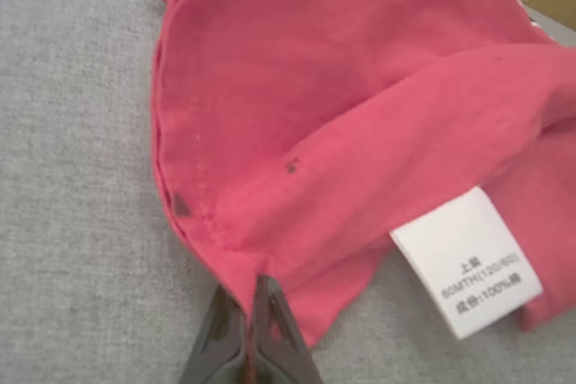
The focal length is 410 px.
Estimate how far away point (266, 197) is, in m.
0.103
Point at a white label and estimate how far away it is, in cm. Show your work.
Pixel: (458, 244)
Edges: (436, 209), (501, 317)
Size in the image = √((501 - 436)² + (317 - 209)²) = 126 px
True size ≈ 3.2 cm
Distance = focal length × true size / size in the image = 410 × 3.2 / 126 = 10.4 cm
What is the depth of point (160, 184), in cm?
9.8
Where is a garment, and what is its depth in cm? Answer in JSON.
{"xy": [365, 90], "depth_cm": 12.1}
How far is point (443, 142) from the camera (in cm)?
11.0
